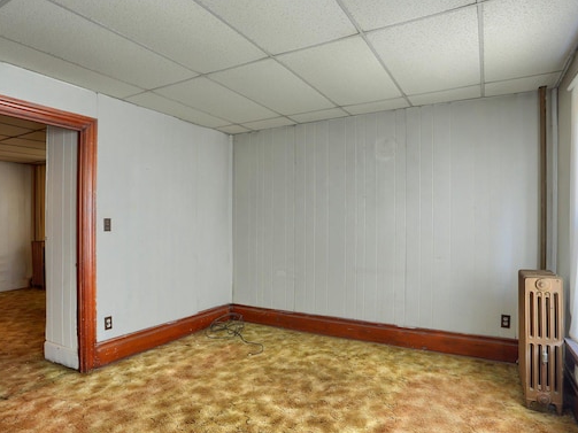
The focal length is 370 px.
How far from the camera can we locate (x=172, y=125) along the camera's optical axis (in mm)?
3942

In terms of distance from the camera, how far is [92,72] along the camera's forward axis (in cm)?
276

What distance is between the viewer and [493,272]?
336 centimetres

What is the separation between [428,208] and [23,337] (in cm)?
445

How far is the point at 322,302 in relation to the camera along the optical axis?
4140 millimetres

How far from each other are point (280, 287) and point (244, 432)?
7.48 feet

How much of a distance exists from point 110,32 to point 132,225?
5.90ft

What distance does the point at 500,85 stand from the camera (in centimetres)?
308

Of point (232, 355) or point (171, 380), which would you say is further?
point (232, 355)

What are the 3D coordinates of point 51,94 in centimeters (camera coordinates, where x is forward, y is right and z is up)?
(285, -183, 93)

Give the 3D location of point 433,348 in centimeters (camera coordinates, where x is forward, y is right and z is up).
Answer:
(354, 138, -126)

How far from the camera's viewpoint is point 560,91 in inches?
119

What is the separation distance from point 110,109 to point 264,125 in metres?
1.66

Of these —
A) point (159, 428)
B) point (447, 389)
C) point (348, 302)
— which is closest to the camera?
point (159, 428)

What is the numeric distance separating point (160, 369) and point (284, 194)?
7.42 feet

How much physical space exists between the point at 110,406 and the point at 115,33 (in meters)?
2.38

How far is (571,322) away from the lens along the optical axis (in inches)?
99.7

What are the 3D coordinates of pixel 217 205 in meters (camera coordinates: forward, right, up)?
(4.55, -0.87, 0.14)

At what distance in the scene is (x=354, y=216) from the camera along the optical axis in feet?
13.0

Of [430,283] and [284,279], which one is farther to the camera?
[284,279]

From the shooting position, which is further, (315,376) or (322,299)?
(322,299)

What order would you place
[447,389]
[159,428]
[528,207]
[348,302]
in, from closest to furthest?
1. [159,428]
2. [447,389]
3. [528,207]
4. [348,302]

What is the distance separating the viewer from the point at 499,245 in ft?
11.0
